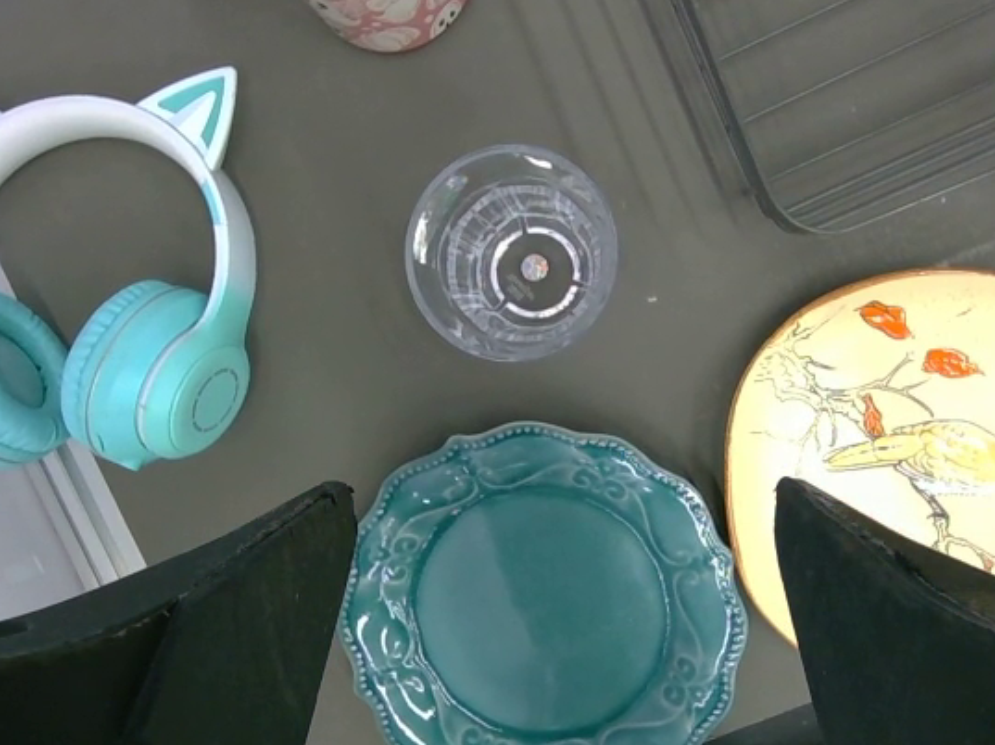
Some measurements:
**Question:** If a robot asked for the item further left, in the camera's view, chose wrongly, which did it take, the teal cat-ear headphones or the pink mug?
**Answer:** the pink mug

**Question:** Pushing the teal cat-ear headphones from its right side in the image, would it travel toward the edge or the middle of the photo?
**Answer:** the edge

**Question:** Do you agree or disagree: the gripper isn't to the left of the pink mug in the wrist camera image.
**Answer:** agree

